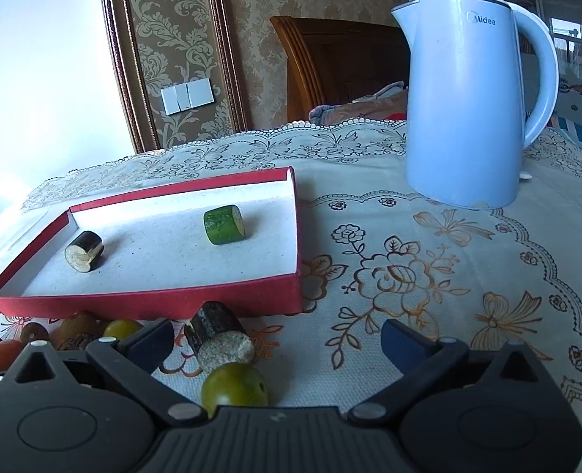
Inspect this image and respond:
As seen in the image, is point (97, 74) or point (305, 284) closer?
point (305, 284)

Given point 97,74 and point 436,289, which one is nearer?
point 436,289

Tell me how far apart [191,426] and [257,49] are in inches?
50.06

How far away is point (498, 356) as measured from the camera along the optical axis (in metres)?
0.068

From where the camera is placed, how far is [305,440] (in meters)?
0.048

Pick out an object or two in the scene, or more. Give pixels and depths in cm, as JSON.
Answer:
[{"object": "green fruit", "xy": [234, 385], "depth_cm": 13.4}]

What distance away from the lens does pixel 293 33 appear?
1.057 m

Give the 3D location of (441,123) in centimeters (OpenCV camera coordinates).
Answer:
(15.5, -11.6, 28.3)

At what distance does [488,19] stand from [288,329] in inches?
12.84

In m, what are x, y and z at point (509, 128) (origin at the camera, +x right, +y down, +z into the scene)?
(0.227, -0.113, 0.255)

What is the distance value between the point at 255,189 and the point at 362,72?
1248 millimetres

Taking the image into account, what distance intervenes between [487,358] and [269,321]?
0.149 metres

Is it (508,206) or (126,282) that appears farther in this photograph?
(508,206)

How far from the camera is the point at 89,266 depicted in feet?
0.895

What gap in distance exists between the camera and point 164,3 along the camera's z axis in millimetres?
738

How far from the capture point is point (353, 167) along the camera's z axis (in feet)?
1.363

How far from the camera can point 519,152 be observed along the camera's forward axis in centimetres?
27.2

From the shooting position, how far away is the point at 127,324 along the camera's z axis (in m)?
0.175
